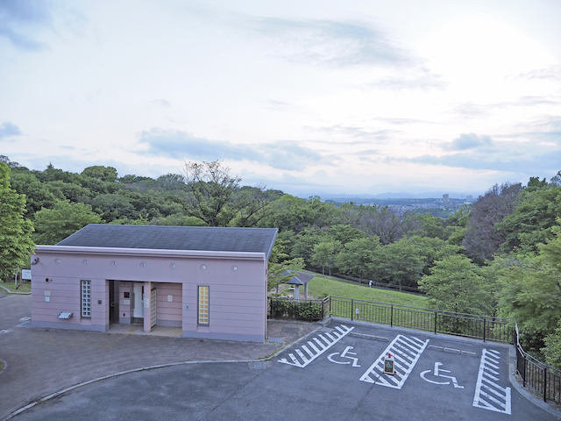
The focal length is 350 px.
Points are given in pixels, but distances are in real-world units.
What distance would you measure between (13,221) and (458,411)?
13.7 meters

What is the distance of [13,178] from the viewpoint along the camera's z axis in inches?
1581

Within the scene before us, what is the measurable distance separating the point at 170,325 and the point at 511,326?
14.0 m

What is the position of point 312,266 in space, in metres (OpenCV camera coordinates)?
(3.86, 6.72, 41.81)

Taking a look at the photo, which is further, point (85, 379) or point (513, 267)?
point (513, 267)

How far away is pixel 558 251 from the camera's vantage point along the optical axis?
10.7 m

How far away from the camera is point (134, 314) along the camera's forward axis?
15188 mm

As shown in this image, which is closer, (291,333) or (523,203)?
(291,333)

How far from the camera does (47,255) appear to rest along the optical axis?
47.5 feet

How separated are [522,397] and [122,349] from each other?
12.6 meters

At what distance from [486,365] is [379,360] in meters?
3.45

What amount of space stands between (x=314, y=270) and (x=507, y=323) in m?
28.8

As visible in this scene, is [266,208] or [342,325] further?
[266,208]

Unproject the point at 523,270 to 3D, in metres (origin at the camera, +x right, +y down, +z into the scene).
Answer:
(8.44, 2.08, 12.01)

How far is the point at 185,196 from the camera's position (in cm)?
4122

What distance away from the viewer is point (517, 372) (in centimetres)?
1067

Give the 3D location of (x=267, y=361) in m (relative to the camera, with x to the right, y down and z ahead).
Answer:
(-0.42, 5.04, 11.54)

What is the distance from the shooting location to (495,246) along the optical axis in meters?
34.8

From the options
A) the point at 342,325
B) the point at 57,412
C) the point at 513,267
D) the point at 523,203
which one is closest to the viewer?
the point at 57,412

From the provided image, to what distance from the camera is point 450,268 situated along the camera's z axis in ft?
59.3

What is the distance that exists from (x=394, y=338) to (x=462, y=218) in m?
49.8

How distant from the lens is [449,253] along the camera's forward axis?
3344 cm

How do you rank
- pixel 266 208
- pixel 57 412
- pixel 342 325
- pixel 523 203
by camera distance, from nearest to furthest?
1. pixel 57 412
2. pixel 342 325
3. pixel 523 203
4. pixel 266 208
